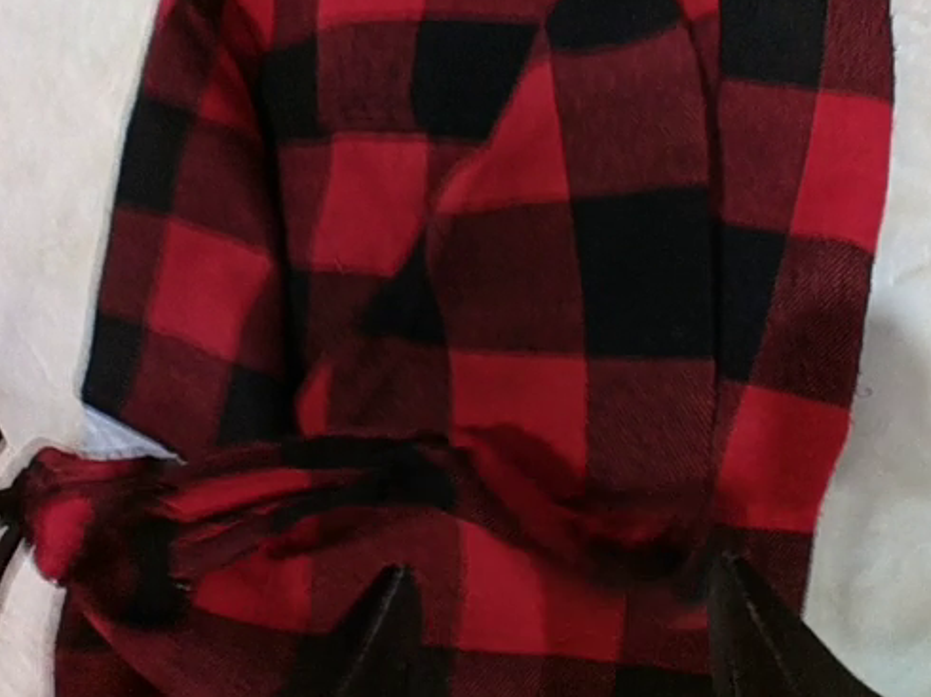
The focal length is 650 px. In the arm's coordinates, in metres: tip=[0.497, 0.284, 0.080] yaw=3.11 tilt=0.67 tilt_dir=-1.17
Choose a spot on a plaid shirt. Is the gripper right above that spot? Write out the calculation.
Plaid shirt: pixel (506, 168)
Going straight down, the gripper lands at: (636, 522)
Gap right in the image ≈ -0.025 m
Gap up in the image ≈ 0.083 m
Image right, in the arm's axes = (cos(yaw), sin(yaw)) = (cos(3.11), sin(3.11)) = (-1.000, 0.032)
Image up, in the arm's axes = (-sin(yaw), cos(yaw)) = (-0.032, -1.000)
Move = gap right × image right + gap up × image up = -0.025 × (-1.000, 0.032) + 0.083 × (-0.032, -1.000) = (0.022, -0.084) m
Target = tip + move = (0.497, 0.284) + (0.022, -0.084) = (0.519, 0.200) m
Length of the move = √(0.022² + (-0.084)²) = 0.087 m
Lined up (within 0.02 m)? 0.087 ≥ 0.02, so no
